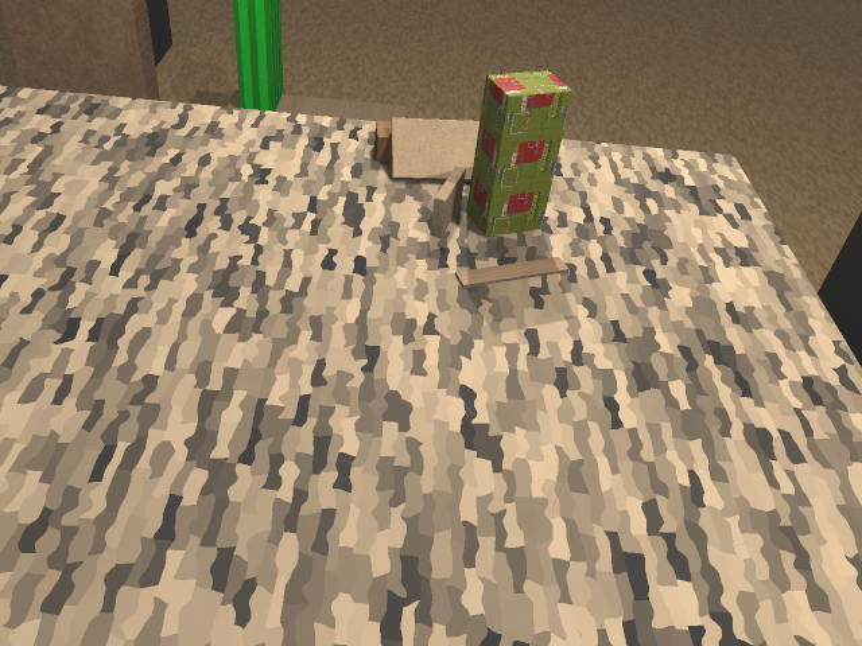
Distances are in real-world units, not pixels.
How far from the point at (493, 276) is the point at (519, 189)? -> around 97 millimeters
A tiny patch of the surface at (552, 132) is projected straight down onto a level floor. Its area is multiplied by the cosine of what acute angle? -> around 90 degrees
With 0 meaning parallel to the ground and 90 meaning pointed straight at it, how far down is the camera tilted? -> around 40 degrees
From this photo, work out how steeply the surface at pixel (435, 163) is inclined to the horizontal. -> around 37 degrees
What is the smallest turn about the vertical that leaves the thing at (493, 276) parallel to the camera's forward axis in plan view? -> around 65 degrees
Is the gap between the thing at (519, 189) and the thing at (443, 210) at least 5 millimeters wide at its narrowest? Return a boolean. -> true
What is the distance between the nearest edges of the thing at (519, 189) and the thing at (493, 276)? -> around 51 millimeters
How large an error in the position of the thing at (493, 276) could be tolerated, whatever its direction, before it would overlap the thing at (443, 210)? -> around 59 millimeters
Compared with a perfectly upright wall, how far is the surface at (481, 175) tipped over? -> around 0 degrees
